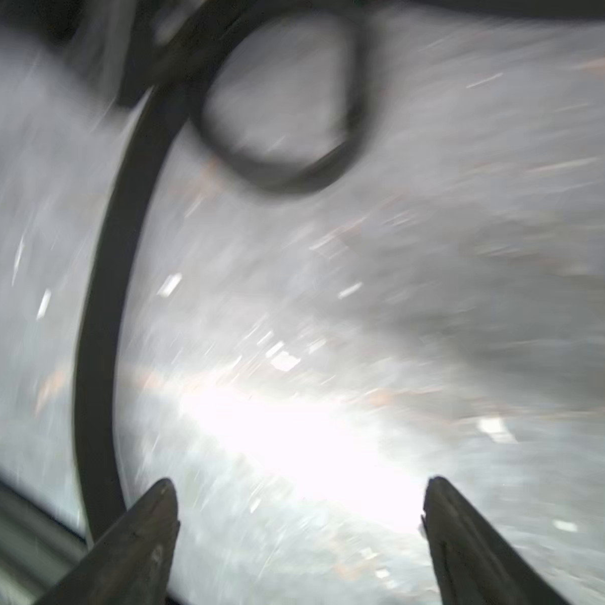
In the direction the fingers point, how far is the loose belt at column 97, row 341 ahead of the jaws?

About 16 centimetres, forward only.

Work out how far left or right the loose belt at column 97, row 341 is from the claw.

Close to 16 centimetres left.

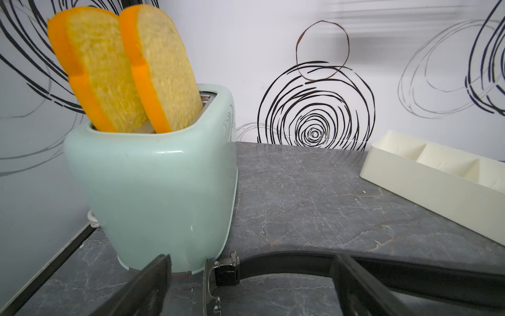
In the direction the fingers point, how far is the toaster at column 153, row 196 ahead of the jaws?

About 6 centimetres, forward only.

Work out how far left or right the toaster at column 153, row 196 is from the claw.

Close to 8 centimetres left.

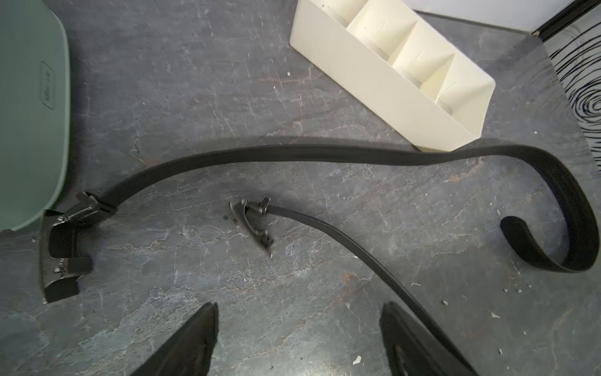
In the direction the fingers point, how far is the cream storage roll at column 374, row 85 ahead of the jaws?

About 26 centimetres, forward only.

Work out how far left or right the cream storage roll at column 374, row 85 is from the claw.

Close to 11 centimetres right.

